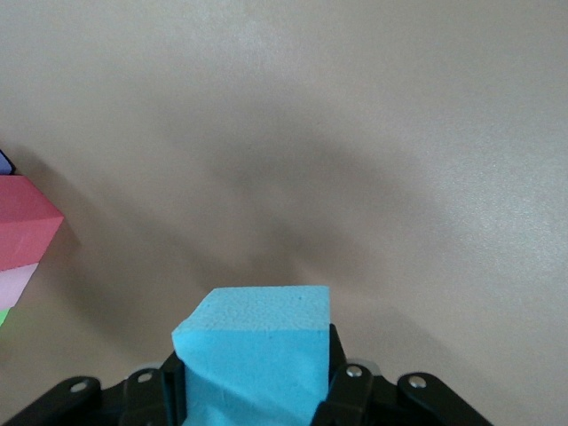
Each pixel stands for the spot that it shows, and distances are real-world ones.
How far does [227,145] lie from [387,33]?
0.429ft

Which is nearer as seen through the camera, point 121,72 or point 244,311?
point 244,311

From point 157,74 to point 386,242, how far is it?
21.4cm

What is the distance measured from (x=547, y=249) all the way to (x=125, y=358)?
1.103ft

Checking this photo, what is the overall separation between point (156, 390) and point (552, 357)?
22.8 centimetres

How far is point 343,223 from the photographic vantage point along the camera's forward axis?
235mm

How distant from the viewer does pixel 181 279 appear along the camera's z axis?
0.280 meters

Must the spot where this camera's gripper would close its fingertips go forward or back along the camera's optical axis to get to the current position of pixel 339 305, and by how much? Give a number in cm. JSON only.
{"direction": "forward", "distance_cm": 7.9}

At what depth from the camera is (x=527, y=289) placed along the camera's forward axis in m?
0.206

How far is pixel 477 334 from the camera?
0.217 meters

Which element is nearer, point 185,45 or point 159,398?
point 159,398

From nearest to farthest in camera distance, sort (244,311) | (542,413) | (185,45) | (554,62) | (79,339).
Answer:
(244,311) → (554,62) → (542,413) → (185,45) → (79,339)

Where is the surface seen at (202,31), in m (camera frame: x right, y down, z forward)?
(-0.061, -0.135, 0.252)

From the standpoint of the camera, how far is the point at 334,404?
9.0 cm

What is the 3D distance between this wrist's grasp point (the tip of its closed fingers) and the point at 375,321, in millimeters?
104

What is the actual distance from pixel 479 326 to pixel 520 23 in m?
0.181

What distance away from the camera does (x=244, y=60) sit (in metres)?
0.244

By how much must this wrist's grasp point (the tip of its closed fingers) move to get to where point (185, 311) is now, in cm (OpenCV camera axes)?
(-7.3, 2.1, 11.9)

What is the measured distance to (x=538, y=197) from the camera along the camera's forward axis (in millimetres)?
199

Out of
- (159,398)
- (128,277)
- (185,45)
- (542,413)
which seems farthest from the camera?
(128,277)

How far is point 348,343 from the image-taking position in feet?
0.800

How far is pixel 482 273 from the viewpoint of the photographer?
21.3 centimetres

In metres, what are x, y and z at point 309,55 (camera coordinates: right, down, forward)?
(0.016, -0.107, 0.230)

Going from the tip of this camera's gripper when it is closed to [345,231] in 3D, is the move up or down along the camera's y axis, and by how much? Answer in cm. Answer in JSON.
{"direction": "up", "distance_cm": 4.8}

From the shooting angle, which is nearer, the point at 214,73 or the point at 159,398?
the point at 159,398

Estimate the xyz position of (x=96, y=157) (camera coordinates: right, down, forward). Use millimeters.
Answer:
(-164, -49, 294)

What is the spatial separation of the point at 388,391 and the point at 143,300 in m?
0.243
